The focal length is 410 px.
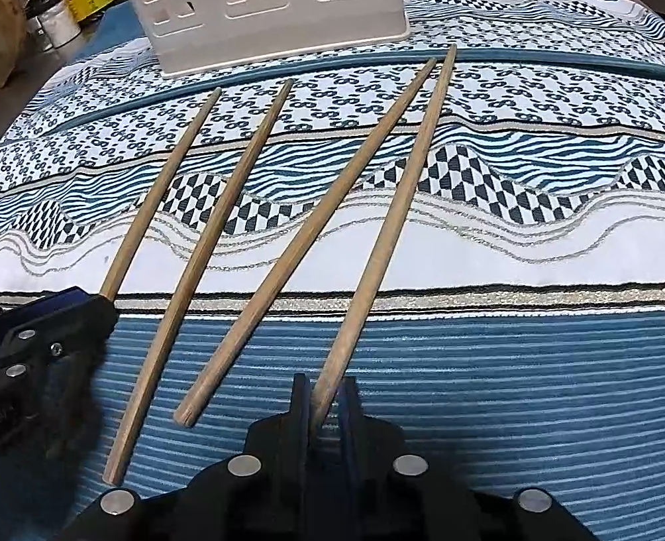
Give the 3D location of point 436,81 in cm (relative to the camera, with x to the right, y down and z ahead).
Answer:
(6.1, -10.9, 21.2)

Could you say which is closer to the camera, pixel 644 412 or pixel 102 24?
pixel 644 412

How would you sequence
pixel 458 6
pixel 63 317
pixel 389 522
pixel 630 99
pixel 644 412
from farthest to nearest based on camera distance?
pixel 458 6, pixel 630 99, pixel 63 317, pixel 644 412, pixel 389 522

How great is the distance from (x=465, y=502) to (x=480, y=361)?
0.230 feet

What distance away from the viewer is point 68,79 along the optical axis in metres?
0.353

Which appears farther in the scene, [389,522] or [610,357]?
[610,357]

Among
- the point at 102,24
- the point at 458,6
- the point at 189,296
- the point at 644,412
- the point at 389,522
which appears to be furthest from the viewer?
the point at 102,24

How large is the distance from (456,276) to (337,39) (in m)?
0.190

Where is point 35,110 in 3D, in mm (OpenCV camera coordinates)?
(-314, -175, 326)

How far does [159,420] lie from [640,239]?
0.690 ft

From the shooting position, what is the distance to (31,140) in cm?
28.3

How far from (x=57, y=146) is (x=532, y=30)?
37.0 cm

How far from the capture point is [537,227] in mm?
153

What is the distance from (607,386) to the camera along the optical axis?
11.4cm

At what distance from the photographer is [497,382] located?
12.4 centimetres

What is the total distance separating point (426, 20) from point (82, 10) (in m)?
0.686

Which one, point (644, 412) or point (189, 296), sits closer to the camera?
point (644, 412)

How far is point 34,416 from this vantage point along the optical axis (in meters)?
0.084

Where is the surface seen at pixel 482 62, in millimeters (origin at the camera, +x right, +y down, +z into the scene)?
(94, -130, 219)

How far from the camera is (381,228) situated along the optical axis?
16.4 cm

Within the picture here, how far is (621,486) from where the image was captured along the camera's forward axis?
94mm

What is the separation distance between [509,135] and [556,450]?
14.5 cm

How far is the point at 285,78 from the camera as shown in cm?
24.2
